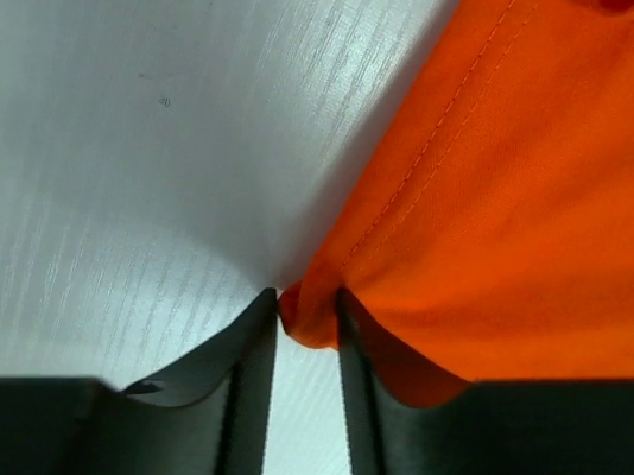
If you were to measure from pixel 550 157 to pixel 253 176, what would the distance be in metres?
0.086

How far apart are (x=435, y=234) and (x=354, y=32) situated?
0.204 ft

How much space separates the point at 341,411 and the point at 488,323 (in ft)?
0.225

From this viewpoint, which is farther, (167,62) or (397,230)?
(397,230)

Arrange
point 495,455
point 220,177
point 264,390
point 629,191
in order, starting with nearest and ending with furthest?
point 495,455 < point 264,390 < point 220,177 < point 629,191

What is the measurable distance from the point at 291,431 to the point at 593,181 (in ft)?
0.472

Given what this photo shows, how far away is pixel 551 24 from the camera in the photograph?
0.118m

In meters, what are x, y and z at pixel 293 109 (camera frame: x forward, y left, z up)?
(0.123, 0.007, 0.033)

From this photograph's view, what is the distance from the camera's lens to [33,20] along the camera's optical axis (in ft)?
0.335

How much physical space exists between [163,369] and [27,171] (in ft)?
0.233

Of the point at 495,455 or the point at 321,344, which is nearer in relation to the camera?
the point at 495,455

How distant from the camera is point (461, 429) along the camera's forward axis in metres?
0.038

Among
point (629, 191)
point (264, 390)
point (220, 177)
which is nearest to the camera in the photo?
point (264, 390)

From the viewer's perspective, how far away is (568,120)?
133mm

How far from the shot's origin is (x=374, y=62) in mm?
120

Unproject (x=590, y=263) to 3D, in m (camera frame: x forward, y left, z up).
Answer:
(0.163, -0.094, -0.009)

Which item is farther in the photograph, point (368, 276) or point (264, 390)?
point (368, 276)

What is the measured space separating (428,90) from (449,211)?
36 mm

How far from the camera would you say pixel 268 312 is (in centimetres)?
12.3

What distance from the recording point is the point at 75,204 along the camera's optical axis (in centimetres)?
12.5

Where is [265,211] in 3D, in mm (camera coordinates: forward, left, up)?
(137, 16, 7)

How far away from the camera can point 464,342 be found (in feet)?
0.564

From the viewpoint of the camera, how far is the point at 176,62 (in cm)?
11.2
